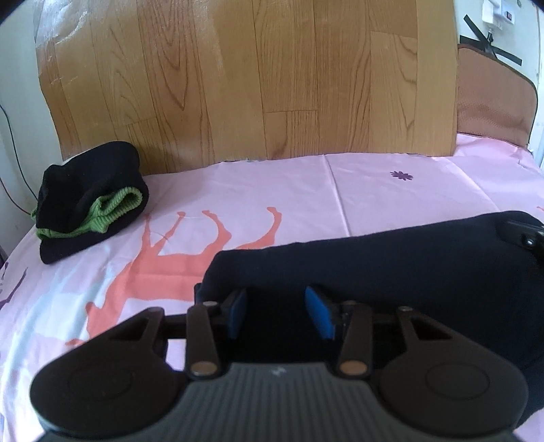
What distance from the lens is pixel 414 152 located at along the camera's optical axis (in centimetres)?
39.8

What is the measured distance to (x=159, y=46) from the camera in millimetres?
277

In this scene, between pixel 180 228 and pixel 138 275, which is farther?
pixel 180 228

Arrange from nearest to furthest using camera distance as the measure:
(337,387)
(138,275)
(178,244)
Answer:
1. (337,387)
2. (138,275)
3. (178,244)

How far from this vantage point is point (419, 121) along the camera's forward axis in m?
0.36

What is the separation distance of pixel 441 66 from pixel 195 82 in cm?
40.9

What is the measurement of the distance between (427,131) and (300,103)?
0.23m

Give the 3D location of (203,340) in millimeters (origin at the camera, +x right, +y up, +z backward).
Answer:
(-22, -32, -69)

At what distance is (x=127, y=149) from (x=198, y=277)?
246 millimetres

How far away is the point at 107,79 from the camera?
0.29 m

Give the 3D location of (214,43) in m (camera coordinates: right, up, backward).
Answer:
(-0.091, 0.275, -0.288)

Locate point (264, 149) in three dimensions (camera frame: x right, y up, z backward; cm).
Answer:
(-2.2, 13.5, -39.9)

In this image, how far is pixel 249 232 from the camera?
251 millimetres

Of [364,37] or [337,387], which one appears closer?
[337,387]

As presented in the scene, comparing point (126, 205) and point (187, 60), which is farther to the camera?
point (187, 60)

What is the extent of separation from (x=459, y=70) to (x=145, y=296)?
0.57 meters

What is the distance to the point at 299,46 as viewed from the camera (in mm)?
299

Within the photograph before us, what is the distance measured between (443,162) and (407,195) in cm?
17.1

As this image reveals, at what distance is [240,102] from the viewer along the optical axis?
1.156 feet

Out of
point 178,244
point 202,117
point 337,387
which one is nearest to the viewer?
point 337,387

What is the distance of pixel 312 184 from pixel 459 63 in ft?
1.22

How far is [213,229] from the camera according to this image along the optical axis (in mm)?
257

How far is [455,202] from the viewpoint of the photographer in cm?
27.1
